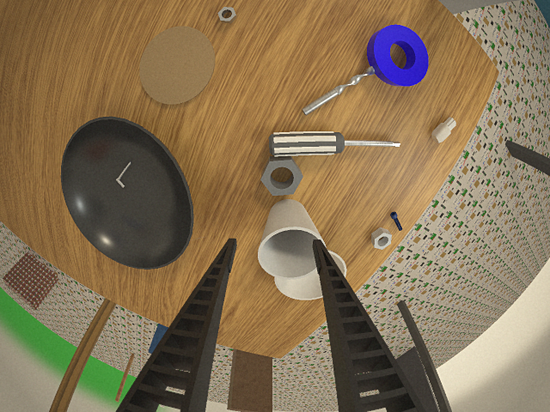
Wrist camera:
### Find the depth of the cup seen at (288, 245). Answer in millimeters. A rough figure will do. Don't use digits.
two hundred sixty-seven millimetres

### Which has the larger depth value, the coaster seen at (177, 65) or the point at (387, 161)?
the point at (387, 161)

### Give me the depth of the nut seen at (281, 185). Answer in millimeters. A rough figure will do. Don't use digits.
two hundred fifty millimetres

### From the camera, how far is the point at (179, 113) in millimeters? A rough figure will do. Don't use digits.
two hundred twenty-one millimetres

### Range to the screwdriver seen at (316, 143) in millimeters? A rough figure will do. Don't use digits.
two hundred seventeen millimetres

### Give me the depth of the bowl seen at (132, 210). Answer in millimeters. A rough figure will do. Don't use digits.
two hundred seventy-one millimetres

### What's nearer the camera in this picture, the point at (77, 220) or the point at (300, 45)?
the point at (300, 45)

